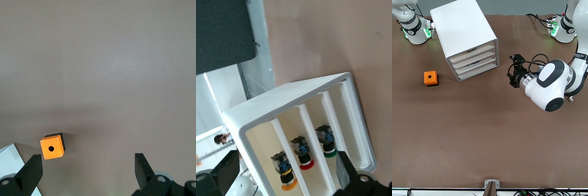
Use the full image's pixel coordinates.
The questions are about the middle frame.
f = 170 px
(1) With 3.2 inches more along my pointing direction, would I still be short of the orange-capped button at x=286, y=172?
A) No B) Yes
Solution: B
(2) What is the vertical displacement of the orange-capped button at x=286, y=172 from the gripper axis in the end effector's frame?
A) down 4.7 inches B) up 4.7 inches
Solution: A
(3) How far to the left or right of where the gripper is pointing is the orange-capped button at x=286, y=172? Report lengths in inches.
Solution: left 0.6 inches
